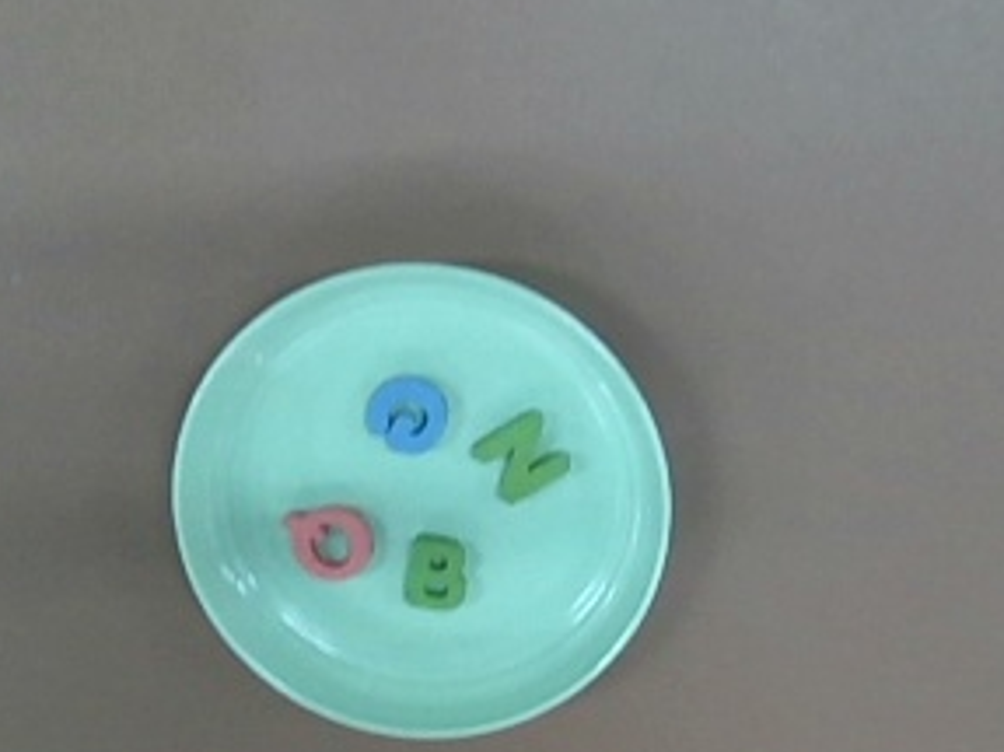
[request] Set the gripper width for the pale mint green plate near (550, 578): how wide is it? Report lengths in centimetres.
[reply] To fit around the pale mint green plate near (550, 578), the fingers should spread 20 centimetres.
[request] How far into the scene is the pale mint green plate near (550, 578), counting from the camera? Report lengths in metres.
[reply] The estimated depth of the pale mint green plate near (550, 578) from the camera is 0.57 metres.
